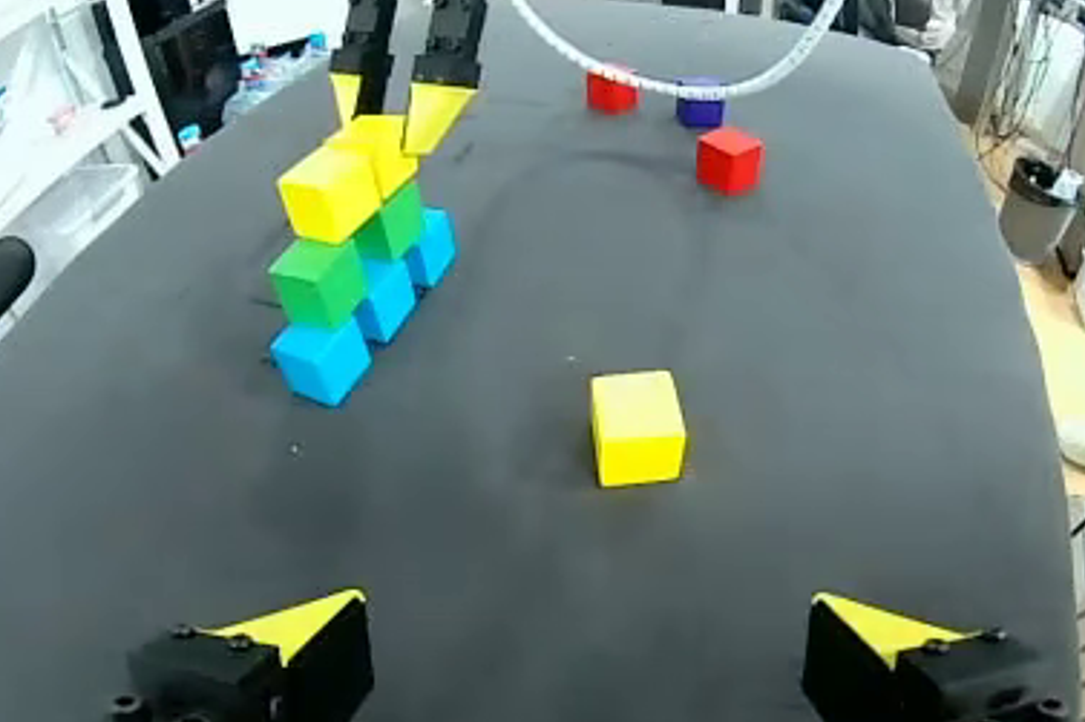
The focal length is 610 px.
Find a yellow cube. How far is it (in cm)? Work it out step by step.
Position in the image: (637, 424)
Edge pixels: (635, 375), (644, 481)
Span in the image = √((644 - 635)² + (481 - 375)²) = 106 px
Actual span ≈ 3.9 cm
Depth = focal length × actual span / span in the image = 610 × 3.9 / 106 = 22.4 cm
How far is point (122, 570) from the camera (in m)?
0.20
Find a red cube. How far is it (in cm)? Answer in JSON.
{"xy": [726, 151], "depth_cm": 34.2}
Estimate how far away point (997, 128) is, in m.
2.01
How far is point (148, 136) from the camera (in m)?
1.35
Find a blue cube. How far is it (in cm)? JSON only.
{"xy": [318, 361], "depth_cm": 23.8}
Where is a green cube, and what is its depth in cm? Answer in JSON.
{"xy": [318, 280], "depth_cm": 22.7}
